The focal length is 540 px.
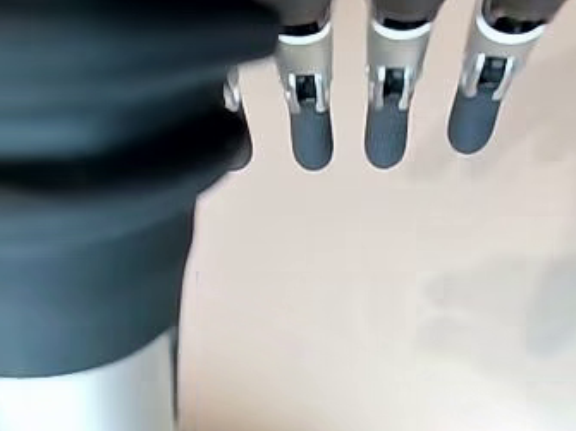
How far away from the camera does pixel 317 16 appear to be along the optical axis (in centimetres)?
13.6

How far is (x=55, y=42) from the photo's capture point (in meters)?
0.043

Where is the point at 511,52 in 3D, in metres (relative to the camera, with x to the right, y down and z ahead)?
(0.055, -0.040, 0.141)

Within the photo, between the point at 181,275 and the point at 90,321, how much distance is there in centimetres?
1.3

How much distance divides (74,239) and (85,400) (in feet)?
0.066

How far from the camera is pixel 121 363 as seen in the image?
0.057m

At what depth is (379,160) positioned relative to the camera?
21.4 cm

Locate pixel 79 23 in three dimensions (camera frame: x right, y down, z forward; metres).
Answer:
(-0.016, -0.015, 0.043)

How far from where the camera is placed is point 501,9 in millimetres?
123

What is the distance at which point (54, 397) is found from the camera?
5.6 centimetres

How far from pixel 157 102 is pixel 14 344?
2.7 centimetres

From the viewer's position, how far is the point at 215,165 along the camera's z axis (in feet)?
0.191

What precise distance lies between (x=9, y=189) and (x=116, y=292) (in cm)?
1.4

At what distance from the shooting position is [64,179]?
0.047 metres

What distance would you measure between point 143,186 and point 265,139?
0.307 metres

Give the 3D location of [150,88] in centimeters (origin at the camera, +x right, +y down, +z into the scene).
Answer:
(-1.2, -1.1, 4.9)

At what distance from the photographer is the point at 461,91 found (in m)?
0.170
